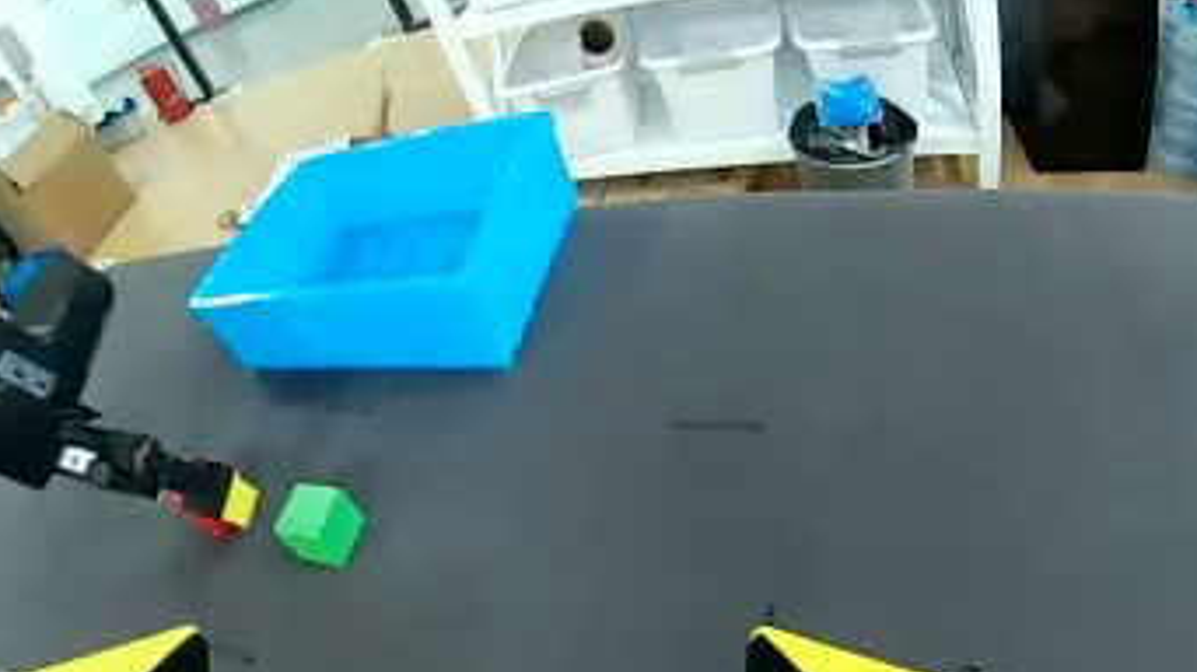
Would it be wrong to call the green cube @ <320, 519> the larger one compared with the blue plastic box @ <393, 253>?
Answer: yes
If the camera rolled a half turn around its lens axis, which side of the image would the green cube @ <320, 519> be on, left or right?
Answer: right
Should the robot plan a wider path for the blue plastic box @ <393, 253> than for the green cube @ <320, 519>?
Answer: yes
